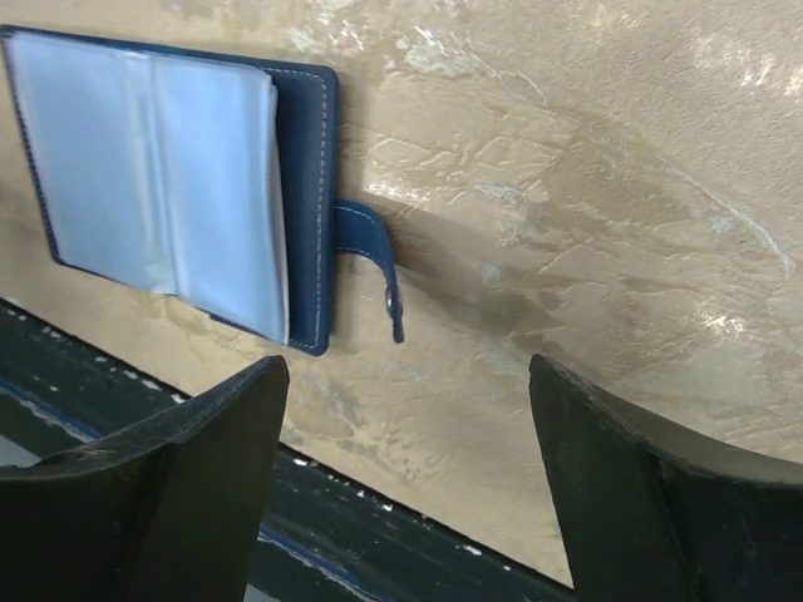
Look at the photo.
(1) In the picture, is moving to the card holder at (185, 163) from the centre a move away from or towards the right edge?
Solution: Away from
(2) Which way should the card holder at (185, 163) slide to get farther from the centre of the photo, right or left?
Solution: Left
